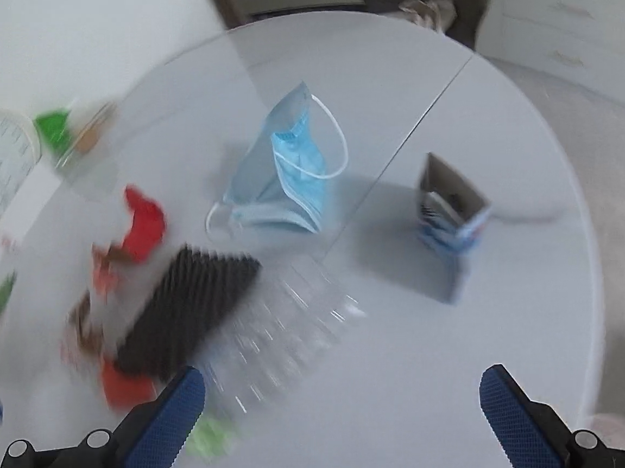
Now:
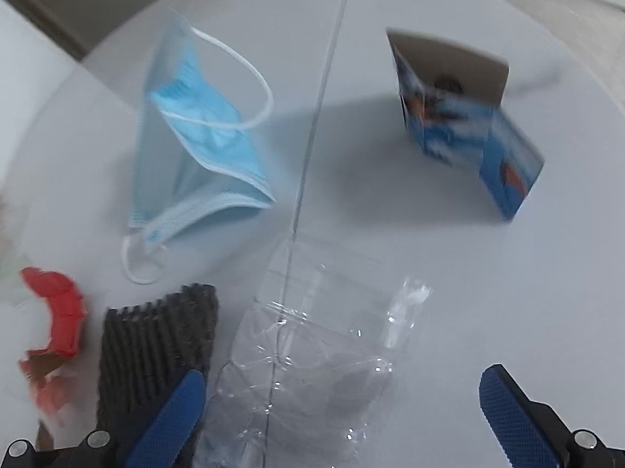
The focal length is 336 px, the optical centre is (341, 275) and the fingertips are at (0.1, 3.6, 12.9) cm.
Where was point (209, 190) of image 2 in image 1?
[282, 205]
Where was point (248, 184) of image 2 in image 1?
[307, 214]
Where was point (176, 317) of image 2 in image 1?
[230, 272]
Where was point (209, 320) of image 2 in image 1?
[248, 281]
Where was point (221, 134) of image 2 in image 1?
[305, 174]
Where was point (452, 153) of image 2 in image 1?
[436, 248]
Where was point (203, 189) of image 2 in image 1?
[279, 202]
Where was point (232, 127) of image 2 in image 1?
[314, 175]
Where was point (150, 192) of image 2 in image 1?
[244, 186]
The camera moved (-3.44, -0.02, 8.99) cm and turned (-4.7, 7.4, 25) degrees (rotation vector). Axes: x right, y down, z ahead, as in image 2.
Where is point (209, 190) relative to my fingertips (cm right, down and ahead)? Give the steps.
Match in image 1: (282, 205)
Lens distortion: too large to triangulate
Depth ≈ 16.4 cm
Right of the camera ≈ -7.0 cm
Down from the camera ≈ -4.5 cm
From the fingertips = (right, down, depth) − fingertips = (-7.0, -4.5, 16.4) − (0.1, 3.6, 12.9) = (-7.1, -8.1, 3.5) cm
Between the fingers? no
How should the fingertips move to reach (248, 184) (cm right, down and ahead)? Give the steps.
Match in image 1: (307, 214)
Lens distortion: too large to triangulate
Depth ≈ 16.6 cm
Right of the camera ≈ -4.9 cm
Down from the camera ≈ -4.7 cm
From the fingertips = (right, down, depth) − fingertips = (-4.9, -4.7, 16.6) − (0.1, 3.6, 12.9) = (-5.0, -8.3, 3.7) cm
Between the fingers? no
